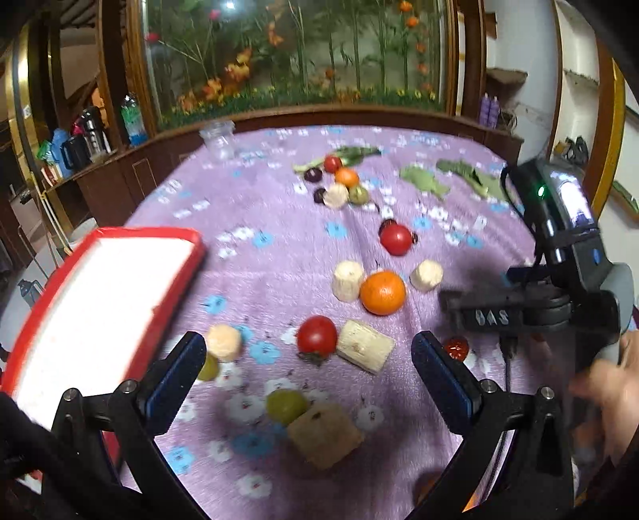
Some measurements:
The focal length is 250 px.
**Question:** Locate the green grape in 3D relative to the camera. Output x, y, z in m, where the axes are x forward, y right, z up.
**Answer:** (0.129, -0.012, -0.086)

